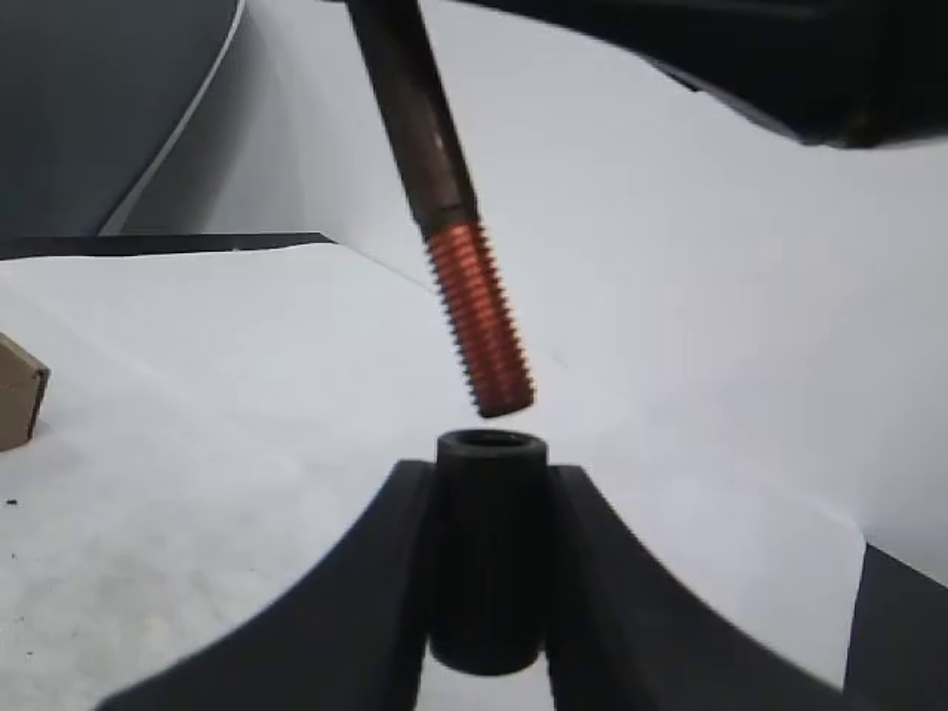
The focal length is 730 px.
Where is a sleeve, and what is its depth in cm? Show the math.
Pixel: (489, 554)
Edge pixels: (491, 430), (491, 676)
Size in the image = 676 - 430 = 246 px
Actual size: about 3.7 cm
Depth = focal length * actual size / size in the image = 730 * 3.7 / 246 = 11.0 cm
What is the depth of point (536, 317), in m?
0.731
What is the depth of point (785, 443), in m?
0.631
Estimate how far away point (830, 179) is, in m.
0.585
